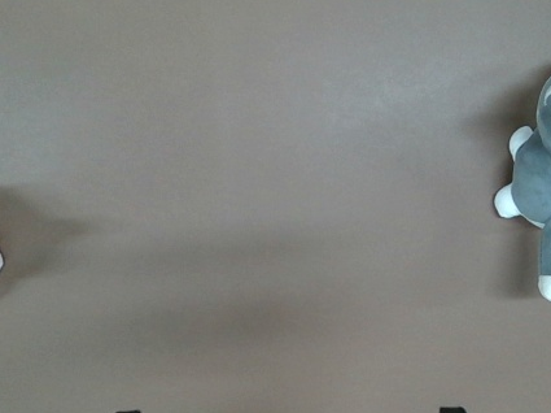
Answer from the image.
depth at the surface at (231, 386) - 66.0cm
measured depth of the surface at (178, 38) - 62.3cm
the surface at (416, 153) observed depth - 60.6cm
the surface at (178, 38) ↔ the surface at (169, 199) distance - 19.4cm
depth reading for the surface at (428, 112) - 60.0cm
